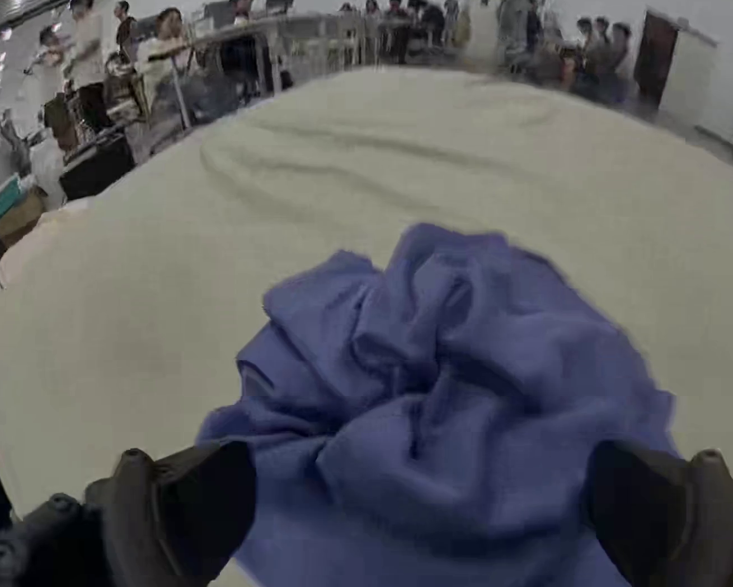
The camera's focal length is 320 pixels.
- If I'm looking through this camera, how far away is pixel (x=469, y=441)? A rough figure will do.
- 5 inches
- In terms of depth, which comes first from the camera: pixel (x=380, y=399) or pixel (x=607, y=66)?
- Pixel (x=380, y=399)
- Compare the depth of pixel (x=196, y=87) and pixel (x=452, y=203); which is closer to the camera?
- Pixel (x=452, y=203)
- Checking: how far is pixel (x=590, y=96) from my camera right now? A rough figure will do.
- 113 inches
